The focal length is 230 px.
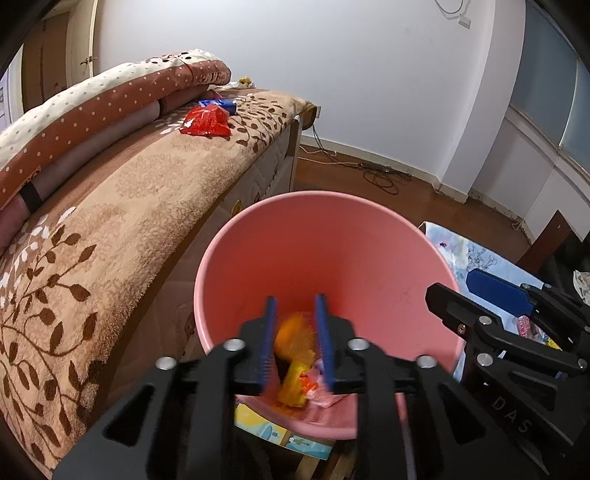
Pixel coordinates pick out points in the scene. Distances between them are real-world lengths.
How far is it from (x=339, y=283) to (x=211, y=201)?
20.5cm

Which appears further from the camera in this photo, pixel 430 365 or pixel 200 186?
pixel 200 186

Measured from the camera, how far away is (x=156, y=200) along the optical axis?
23.3 centimetres

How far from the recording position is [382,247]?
0.804ft

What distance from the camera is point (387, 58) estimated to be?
39.48 inches

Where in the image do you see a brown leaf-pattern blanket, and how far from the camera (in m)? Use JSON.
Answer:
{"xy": [111, 207], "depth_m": 0.206}

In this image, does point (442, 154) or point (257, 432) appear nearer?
point (257, 432)

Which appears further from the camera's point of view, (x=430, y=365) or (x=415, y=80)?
(x=415, y=80)

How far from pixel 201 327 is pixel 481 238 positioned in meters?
1.75

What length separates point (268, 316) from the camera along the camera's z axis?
0.10 m

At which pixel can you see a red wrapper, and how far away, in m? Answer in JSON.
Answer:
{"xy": [207, 122], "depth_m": 0.348}

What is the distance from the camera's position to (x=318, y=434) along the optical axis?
9.1 cm

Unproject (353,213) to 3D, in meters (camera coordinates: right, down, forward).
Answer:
(0.064, -0.033, 0.243)

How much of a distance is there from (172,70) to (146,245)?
1.387 ft

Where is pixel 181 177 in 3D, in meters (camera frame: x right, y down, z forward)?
(-0.154, -0.089, 0.268)

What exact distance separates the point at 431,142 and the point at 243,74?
1.46 meters

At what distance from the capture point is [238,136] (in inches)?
15.01

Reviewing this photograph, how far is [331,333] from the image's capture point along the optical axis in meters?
0.09

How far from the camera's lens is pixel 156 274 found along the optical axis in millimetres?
196

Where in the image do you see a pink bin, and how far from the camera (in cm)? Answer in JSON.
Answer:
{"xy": [332, 236], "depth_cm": 26.1}
